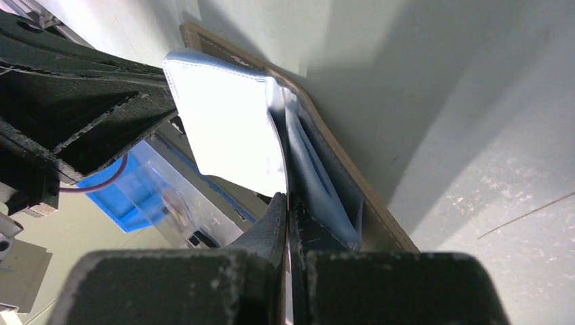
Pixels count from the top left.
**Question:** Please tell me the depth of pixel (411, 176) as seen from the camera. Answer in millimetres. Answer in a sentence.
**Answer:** Along the camera's viewing axis, pixel (411, 176) is 111 millimetres out.

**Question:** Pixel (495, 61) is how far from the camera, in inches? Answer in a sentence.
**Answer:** The range from the camera to pixel (495, 61) is 2.7 inches.

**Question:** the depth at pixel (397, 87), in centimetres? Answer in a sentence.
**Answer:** The estimated depth of pixel (397, 87) from the camera is 9.0 centimetres.

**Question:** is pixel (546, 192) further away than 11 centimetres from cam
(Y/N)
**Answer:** N

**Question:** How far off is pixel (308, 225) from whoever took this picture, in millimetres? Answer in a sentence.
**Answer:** From the viewpoint of this photo, pixel (308, 225) is 99 millimetres away.

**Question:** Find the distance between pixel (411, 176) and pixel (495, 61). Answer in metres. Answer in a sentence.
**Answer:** The distance from pixel (411, 176) to pixel (495, 61) is 0.051 metres.

